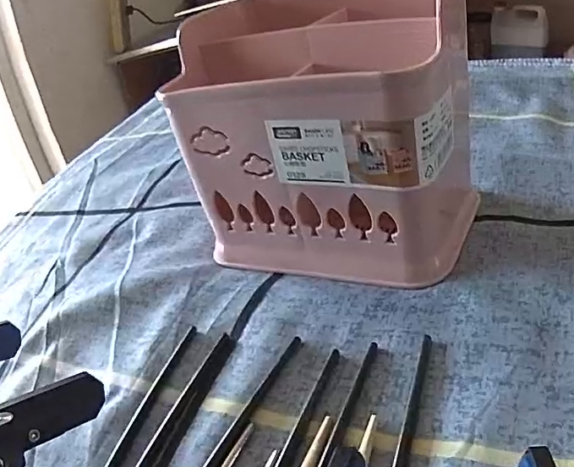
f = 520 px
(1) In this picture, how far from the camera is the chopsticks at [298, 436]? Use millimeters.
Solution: About 192 mm from the camera.
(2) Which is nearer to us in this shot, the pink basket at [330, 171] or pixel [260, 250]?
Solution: Going with the pink basket at [330, 171].
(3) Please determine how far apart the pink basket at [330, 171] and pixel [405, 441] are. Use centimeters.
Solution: Close to 12.4 cm.
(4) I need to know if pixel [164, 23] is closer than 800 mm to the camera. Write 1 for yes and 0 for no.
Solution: 0
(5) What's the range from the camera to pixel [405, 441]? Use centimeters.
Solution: It's 17.5 cm away.
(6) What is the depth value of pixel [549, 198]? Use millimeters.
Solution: I'd estimate 281 mm.
